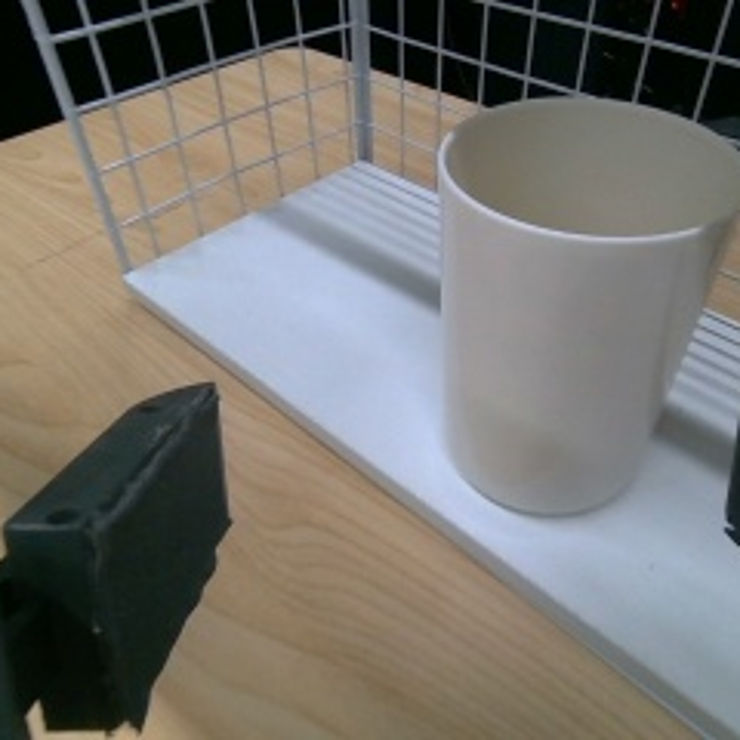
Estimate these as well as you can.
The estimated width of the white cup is 62 mm.
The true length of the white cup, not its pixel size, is 116 mm.
